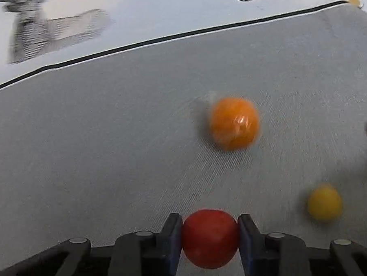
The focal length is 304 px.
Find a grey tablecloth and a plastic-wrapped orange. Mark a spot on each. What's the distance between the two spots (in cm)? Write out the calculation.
Grey tablecloth: pixel (78, 161), depth ≈ 21.9 cm
Plastic-wrapped orange: pixel (235, 122), depth ≈ 20.7 cm
Difference in the image plane ≈ 12.2 cm
Depth difference = 21.9 - 20.7 = 1.2 cm
Total distance = sqrt(difference in the image plane^2 + depth difference^2) = sqrt(12.2^2 + 1.2^2) = 12.3 cm
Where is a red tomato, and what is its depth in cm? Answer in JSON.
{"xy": [209, 237], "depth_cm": 12.6}
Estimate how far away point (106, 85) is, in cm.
25.1
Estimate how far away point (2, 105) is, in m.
0.238
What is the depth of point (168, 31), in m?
0.282
